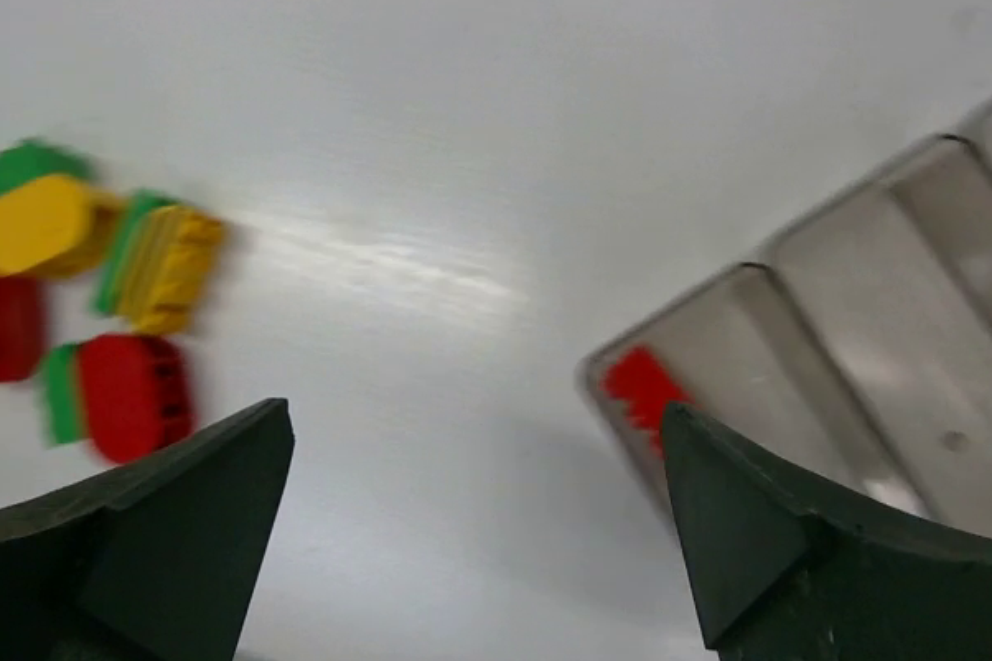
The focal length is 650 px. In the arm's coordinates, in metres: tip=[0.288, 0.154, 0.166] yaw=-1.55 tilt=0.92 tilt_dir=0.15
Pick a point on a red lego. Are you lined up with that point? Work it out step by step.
Red lego: pixel (2, 312)
Spot straight below the gripper: (546, 389)
Offset right in the picture ≈ -0.269 m
Offset up in the picture ≈ 0.038 m
Picture right, in the arm's axes = (cos(yaw), sin(yaw)) = (cos(-1.55), sin(-1.55)) = (0.021, -1.000)
Picture up, in the arm's axes = (-sin(yaw), cos(yaw)) = (1.000, 0.021)
Move = offset right · picture right + offset up · picture up = -0.269 · (0.021, -1.000) + 0.038 · (1.000, 0.021) = (0.032, 0.270) m
Goal = tip + move = (0.288, 0.154) + (0.032, 0.270) = (0.320, 0.424) m
Distance to move = √(0.032² + 0.270²) = 0.272 m
Lined up (within 0.02 m)? 0.272 ≥ 0.02, so no
